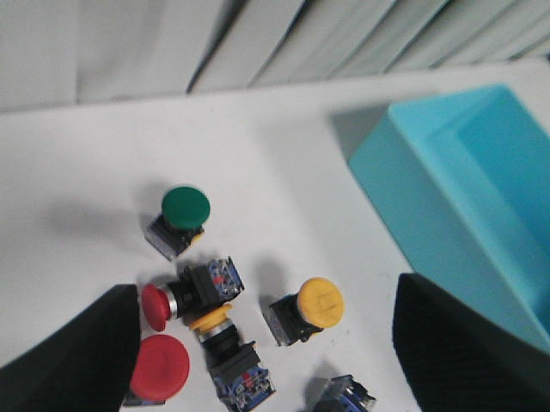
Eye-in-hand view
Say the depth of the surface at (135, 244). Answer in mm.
The depth is 366 mm.
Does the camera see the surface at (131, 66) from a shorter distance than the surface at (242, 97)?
yes
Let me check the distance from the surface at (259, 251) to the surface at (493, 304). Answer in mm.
Best guess: 218 mm.
